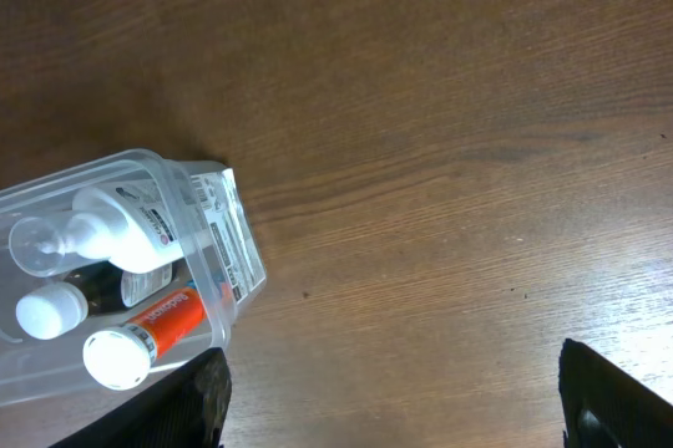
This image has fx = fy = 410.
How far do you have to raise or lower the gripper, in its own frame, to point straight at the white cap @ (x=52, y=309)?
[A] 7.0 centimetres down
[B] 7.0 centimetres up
[A]
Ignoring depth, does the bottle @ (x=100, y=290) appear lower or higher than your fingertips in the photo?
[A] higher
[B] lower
[A]
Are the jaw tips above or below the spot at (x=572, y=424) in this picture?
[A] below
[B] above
[B]
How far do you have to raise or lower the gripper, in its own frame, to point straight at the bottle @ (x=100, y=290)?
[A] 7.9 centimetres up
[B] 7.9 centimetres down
[B]
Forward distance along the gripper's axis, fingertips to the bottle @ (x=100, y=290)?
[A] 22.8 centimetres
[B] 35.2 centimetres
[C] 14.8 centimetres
[C]
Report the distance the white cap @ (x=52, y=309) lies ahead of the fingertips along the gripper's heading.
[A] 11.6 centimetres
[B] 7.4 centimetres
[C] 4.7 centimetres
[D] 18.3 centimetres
[A]
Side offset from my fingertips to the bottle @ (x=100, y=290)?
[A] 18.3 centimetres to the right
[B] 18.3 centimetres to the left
[B]
